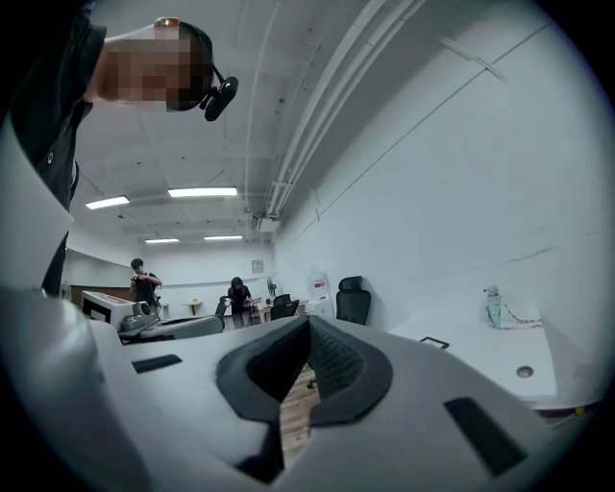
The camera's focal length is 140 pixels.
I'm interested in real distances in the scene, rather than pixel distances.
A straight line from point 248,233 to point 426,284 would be 531.9 cm long.
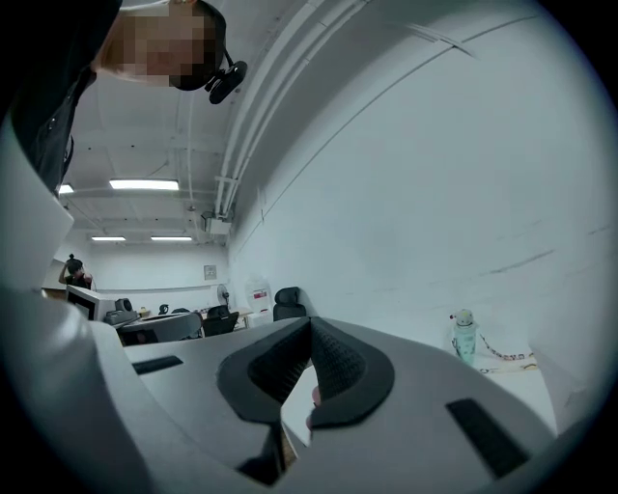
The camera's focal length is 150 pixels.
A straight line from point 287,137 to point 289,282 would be 166.6 cm long.
